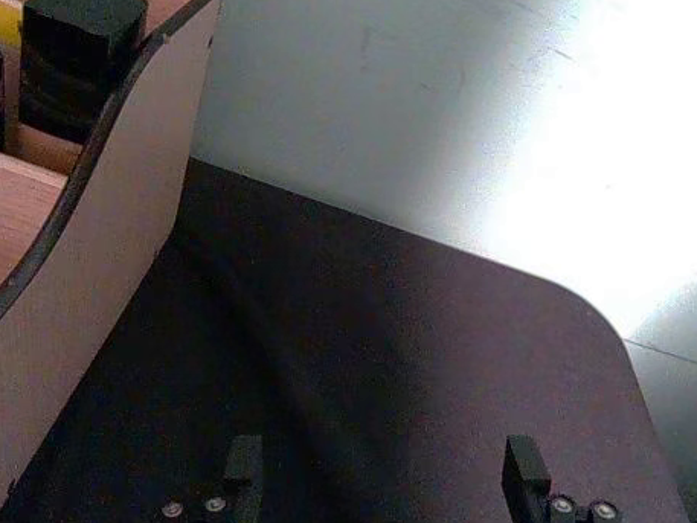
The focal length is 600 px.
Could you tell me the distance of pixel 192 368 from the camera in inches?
10.97

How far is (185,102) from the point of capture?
261 mm

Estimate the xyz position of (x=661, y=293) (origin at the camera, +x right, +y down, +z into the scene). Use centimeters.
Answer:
(24.1, 2.5, 45.8)

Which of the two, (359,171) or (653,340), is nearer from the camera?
(359,171)

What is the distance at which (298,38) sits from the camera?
0.354 m

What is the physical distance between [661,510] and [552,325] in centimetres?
12.9

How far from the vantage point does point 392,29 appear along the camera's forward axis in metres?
0.347

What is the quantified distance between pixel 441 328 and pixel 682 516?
0.165 meters

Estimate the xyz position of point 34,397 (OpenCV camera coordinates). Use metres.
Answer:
(-0.105, 0.046, 0.201)

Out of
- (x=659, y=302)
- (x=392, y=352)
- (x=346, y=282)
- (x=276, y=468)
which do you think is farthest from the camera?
(x=659, y=302)

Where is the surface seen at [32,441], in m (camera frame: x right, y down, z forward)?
(-0.115, 0.066, 0.219)

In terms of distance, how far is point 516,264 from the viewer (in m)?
0.448

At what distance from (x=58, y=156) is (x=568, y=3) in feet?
0.907

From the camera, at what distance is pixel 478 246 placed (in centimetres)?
43.9

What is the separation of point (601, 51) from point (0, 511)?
36.8 cm

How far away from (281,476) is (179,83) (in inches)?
6.64

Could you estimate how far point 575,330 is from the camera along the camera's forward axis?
0.409m

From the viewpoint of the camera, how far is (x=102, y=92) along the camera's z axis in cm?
18.8

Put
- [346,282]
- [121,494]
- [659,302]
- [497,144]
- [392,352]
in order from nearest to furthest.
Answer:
[121,494] → [392,352] → [346,282] → [497,144] → [659,302]

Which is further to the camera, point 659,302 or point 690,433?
point 690,433

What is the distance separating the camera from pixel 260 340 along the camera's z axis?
30.1cm

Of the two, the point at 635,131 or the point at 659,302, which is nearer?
the point at 635,131

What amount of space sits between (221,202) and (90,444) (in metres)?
0.175
